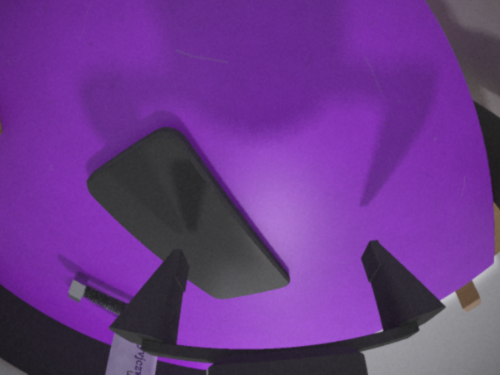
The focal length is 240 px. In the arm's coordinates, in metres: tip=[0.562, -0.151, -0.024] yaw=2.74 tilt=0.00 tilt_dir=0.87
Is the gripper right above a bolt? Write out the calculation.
Bolt: at (94, 294)
Going straight down, the gripper lands at: (275, 228)
Gap right in the image ≈ -0.197 m
Gap up in the image ≈ -0.103 m
Image right, in the arm's axes = (cos(yaw), sin(yaw)) = (cos(2.74), sin(2.74)) = (-0.920, 0.391)
Image up, in the arm's axes = (-sin(yaw), cos(yaw)) = (-0.391, -0.920)
Move = gap right × image right + gap up × image up = -0.197 × (-0.920, 0.391) + (-0.103) × (-0.391, -0.920) = (0.222, 0.018) m
Goal = tip + move = (0.562, -0.151) + (0.222, 0.018) = (0.784, -0.133) m
Distance to move = √(0.222² + 0.018²) = 0.223 m
Lined up (within 0.02 m)? 0.223 ≥ 0.02, so no
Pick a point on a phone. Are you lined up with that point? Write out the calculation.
Phone: at (186, 215)
Going straight down, the gripper lands at: (275, 228)
Gap right in the image ≈ -0.051 m
Gap up in the image ≈ 0.022 m
Image right, in the arm's axes = (cos(yaw), sin(yaw)) = (cos(2.74), sin(2.74)) = (-0.920, 0.391)
Image up, in the arm's axes = (-sin(yaw), cos(yaw)) = (-0.391, -0.920)
Move = gap right × image right + gap up × image up = -0.051 × (-0.920, 0.391) + 0.022 × (-0.391, -0.920) = (0.038, -0.040) m
Goal = tip + move = (0.562, -0.151) + (0.038, -0.040) = (0.600, -0.191) m
Distance to move = √(0.038² + (-0.040)²) = 0.055 m
Lined up (within 0.02 m)? 0.055 ≥ 0.02, so no
